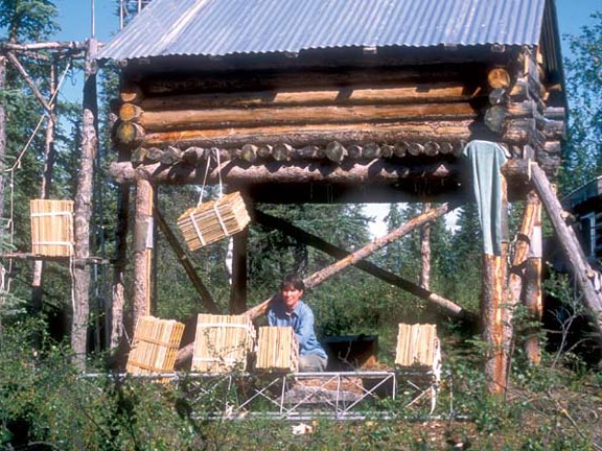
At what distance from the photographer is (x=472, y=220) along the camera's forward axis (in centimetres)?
3575

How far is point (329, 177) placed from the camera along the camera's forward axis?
1104 centimetres

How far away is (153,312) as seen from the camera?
1328 centimetres

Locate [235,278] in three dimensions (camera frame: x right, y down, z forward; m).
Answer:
(-1.02, 0.82, 14.81)

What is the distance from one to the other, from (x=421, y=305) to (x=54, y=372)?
11.0 m

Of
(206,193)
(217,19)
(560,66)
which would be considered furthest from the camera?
(206,193)

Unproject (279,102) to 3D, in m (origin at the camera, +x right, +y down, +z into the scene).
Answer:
(-0.26, -1.48, 11.40)

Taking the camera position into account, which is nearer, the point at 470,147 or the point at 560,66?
the point at 470,147

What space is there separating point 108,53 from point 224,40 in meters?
1.41

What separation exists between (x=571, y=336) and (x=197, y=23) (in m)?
7.38

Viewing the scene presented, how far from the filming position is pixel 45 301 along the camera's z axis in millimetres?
20525

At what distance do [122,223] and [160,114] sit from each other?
1648 mm

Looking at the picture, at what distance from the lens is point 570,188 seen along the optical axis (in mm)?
28374

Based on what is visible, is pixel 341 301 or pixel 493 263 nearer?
pixel 493 263

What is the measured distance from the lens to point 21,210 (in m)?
21.5

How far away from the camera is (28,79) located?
12873 mm

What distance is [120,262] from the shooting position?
40.0ft

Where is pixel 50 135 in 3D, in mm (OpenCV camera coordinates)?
(-3614, -1305, 13716)

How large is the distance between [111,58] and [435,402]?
5692mm

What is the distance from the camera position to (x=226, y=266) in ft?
79.5

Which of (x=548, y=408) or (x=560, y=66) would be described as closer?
(x=548, y=408)

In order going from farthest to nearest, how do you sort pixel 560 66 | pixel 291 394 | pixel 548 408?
pixel 560 66, pixel 291 394, pixel 548 408

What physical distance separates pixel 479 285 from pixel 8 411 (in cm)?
1451
